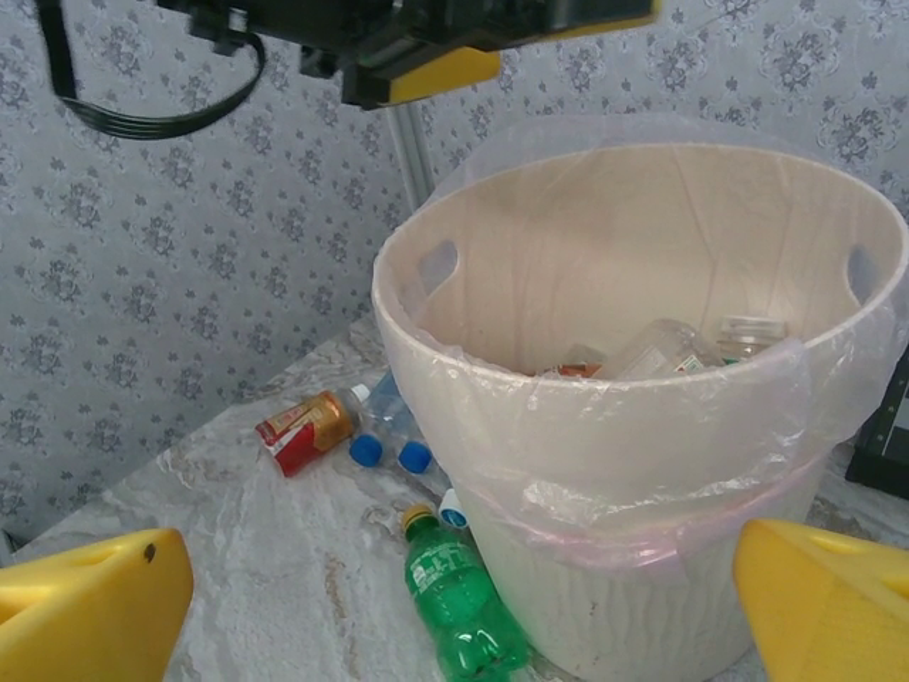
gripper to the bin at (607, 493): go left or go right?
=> right
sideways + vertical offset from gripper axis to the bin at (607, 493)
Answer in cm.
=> 5.9 to the right, then 7.6 down
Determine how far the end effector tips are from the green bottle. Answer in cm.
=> 32.8
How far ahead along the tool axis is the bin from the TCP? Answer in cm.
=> 10.3
